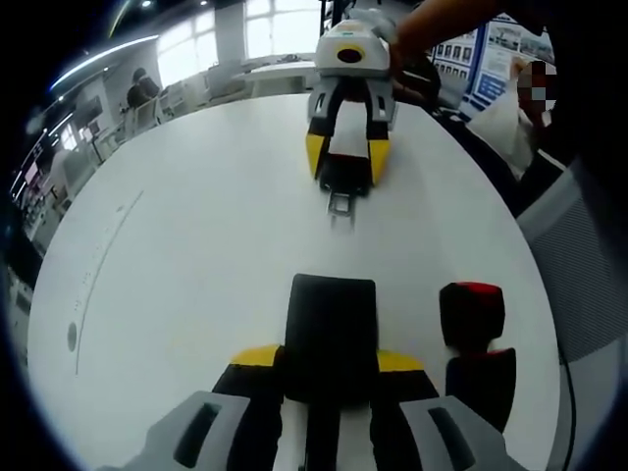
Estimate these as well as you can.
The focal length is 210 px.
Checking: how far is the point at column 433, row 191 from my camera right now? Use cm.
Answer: 22.2 centimeters.
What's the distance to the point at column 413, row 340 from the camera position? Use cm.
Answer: 13.1 centimeters.
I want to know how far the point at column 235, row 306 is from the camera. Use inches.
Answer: 5.6 inches.
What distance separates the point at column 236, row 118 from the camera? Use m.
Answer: 0.373 meters.
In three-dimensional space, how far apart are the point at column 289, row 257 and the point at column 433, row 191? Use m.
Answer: 0.188 meters.
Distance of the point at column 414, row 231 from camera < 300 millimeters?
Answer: Yes.
